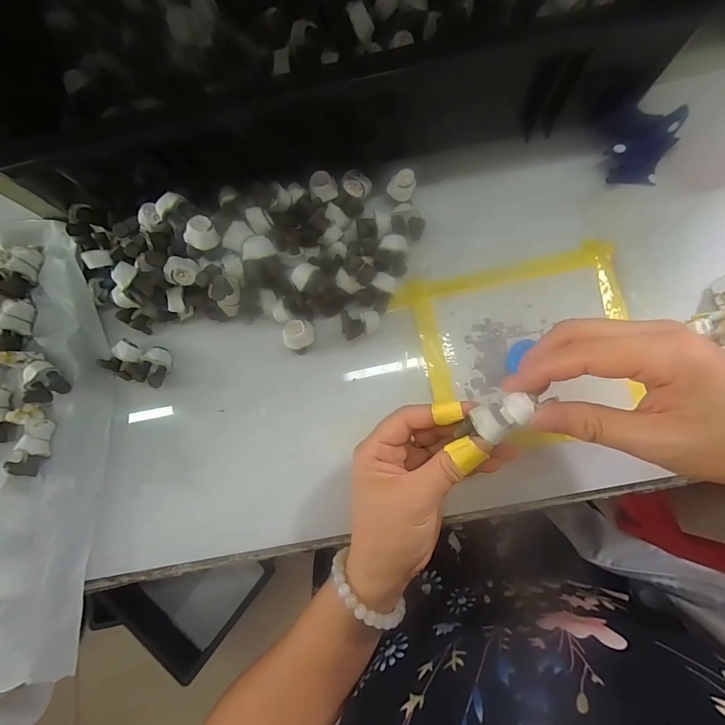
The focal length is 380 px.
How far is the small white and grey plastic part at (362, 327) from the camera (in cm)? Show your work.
Endpoints: (340, 322), (379, 322)
Real span ≈ 2.9 cm
Apparent span = 379 − 340 = 39 px
Depth = focal length × real span / apparent span = 380 × 2.9 / 39 = 28.3 cm
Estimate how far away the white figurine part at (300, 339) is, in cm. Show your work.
Endpoints: (298, 319), (298, 354)
Real span ≈ 2.6 cm
Apparent span = 354 − 319 = 35 px
Depth = focal length × real span / apparent span = 380 × 2.6 / 35 = 28.2 cm
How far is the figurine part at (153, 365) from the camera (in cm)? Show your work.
Endpoints: (166, 349), (148, 385)
Real span ≈ 3.2 cm
Apparent span = √((166 − 148)² + (385 − 349)²) = 40 px
Depth = focal length × real span / apparent span = 380 × 3.2 / 40 = 30.4 cm
